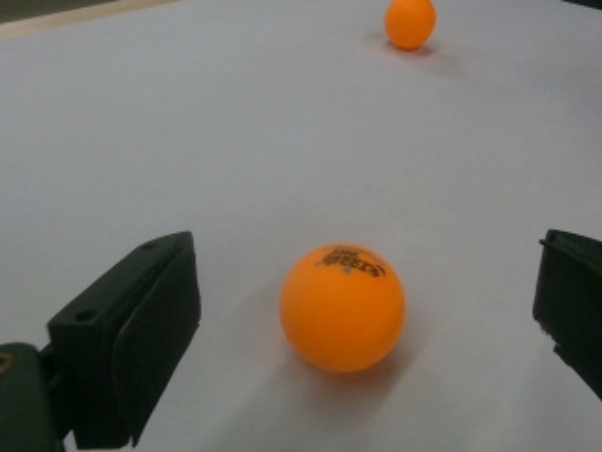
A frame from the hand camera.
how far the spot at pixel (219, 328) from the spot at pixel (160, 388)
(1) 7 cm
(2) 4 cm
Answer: (1)
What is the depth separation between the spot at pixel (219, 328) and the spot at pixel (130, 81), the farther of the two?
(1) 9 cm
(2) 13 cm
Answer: (2)
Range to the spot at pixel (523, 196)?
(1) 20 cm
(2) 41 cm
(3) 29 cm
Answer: (1)
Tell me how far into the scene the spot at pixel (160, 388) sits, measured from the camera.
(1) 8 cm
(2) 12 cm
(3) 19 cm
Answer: (1)
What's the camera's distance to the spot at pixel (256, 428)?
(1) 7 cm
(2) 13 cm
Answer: (2)
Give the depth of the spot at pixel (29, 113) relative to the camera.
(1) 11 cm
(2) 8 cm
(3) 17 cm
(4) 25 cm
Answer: (4)
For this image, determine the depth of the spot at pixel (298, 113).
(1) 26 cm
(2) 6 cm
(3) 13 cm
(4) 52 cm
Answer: (1)
